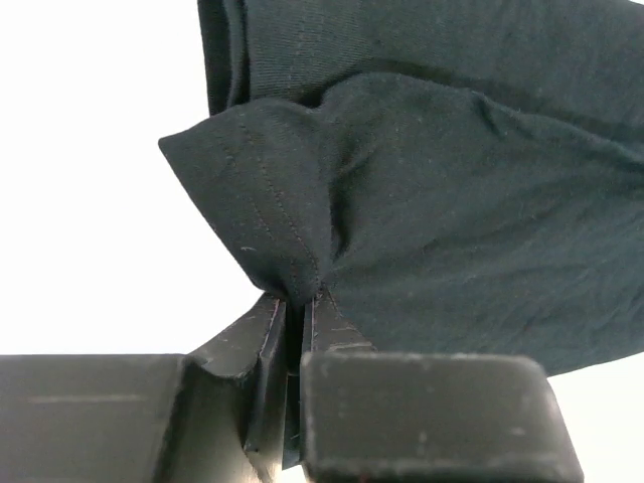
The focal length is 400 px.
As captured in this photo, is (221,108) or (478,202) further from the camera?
(478,202)

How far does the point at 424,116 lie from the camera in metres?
0.15

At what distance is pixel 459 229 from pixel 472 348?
0.07 meters

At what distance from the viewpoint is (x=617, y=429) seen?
32.9 centimetres

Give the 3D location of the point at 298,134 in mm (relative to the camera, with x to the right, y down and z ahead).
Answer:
(-5, -35, 125)

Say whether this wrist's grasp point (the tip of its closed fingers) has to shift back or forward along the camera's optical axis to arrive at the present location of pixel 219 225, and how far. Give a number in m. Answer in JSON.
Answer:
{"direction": "back", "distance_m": 0.030}

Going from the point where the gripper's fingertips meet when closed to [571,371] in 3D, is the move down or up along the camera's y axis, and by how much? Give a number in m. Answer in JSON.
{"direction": "down", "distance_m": 0.068}

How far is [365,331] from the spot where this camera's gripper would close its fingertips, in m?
0.04

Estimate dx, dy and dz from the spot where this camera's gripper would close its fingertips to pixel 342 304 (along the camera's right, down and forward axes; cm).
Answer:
(1.7, 0.7, 1.3)

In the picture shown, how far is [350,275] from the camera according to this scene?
0.16 meters

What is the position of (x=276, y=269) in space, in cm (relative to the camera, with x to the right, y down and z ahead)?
(-1.2, 0.7, 12.4)

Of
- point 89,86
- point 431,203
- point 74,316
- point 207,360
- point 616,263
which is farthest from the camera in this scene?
point 616,263

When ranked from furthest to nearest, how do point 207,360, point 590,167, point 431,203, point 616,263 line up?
point 616,263 > point 590,167 > point 431,203 > point 207,360

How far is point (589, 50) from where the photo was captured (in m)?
0.17

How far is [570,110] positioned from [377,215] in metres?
0.11

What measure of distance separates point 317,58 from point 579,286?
7.69 inches

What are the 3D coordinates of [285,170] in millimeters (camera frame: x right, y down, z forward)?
(-9, -23, 122)

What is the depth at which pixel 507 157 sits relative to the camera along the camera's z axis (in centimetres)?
17.3

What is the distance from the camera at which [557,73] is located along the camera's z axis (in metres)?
0.17

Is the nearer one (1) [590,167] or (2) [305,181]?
(2) [305,181]

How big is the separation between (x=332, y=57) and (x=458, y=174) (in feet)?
0.24

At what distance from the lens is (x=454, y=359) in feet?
0.11

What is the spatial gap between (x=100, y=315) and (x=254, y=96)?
88 millimetres

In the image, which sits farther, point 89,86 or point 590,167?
point 590,167

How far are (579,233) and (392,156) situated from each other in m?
0.12

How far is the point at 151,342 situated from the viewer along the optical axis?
14.1cm

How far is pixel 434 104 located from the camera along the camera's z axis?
0.15 metres
